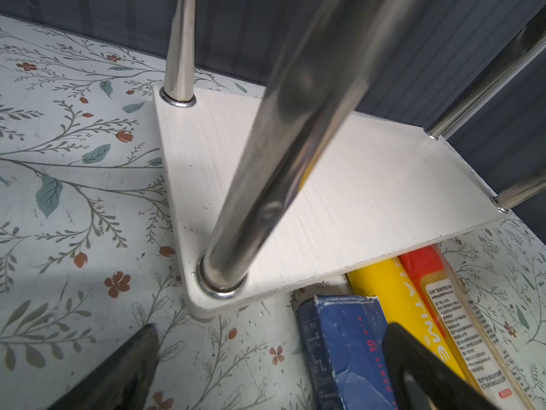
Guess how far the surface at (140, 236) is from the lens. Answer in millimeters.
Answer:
191
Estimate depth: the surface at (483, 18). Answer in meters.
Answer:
0.515
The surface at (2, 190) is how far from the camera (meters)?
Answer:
0.170
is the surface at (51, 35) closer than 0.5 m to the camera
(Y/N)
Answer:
Y
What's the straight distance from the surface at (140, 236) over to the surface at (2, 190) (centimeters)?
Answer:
10.1
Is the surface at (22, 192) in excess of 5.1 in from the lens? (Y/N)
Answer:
Y
